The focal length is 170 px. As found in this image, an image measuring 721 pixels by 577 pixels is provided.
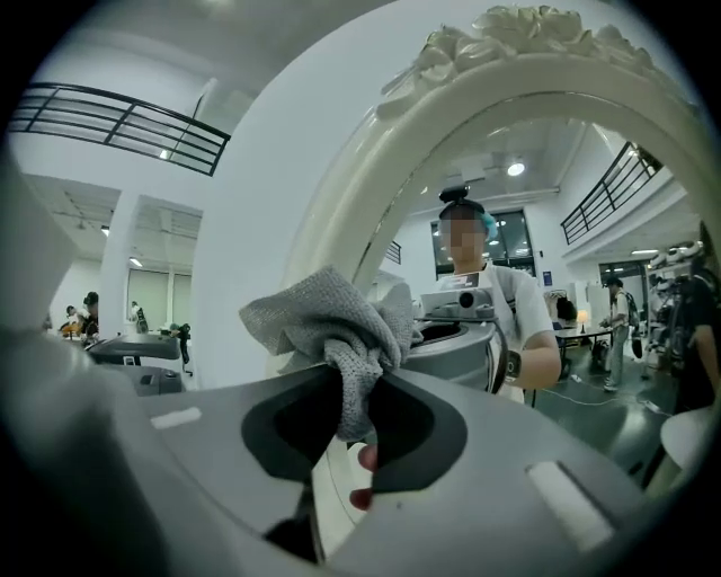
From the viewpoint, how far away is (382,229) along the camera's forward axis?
0.389 feet

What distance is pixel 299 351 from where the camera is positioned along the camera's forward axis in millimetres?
105

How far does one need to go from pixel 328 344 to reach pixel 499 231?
704.8cm

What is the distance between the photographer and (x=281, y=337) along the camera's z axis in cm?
10.5

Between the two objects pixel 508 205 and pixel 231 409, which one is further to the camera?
pixel 508 205

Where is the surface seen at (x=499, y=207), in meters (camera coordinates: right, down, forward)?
(4.717, -2.576, 4.558)

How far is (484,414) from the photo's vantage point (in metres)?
0.046

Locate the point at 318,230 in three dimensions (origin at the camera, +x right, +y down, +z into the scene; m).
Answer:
(-0.028, -0.035, 0.108)

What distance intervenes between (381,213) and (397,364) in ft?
0.314

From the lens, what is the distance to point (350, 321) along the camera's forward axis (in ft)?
0.313

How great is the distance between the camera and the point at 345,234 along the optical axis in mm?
106

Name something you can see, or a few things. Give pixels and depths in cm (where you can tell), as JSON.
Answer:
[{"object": "crumpled grey cloth", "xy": [332, 322], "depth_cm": 9.8}, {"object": "glass", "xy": [563, 225]}]

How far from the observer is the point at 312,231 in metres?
0.111

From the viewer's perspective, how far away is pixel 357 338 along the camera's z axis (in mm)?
95

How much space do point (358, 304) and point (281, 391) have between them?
5.8 cm

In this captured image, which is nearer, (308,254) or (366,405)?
(366,405)

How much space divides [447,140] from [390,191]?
5.8 centimetres

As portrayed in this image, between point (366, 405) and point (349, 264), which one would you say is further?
point (349, 264)
